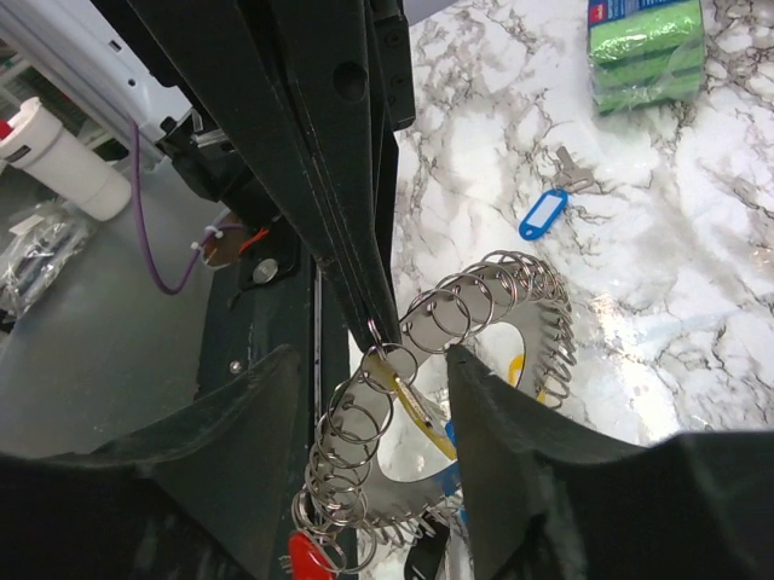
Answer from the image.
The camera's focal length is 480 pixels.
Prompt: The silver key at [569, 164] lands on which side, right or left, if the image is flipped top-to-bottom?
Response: right

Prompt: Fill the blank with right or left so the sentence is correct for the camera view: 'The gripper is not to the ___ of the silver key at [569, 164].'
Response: right

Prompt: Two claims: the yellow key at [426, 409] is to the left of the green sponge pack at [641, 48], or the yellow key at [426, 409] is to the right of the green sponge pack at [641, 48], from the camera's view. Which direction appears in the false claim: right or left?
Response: right

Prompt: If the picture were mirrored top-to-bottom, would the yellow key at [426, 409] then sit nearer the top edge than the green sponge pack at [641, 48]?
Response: yes

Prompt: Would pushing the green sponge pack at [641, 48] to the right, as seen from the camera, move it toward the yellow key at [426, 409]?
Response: no

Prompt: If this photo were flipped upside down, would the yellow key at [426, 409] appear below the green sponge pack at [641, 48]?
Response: no

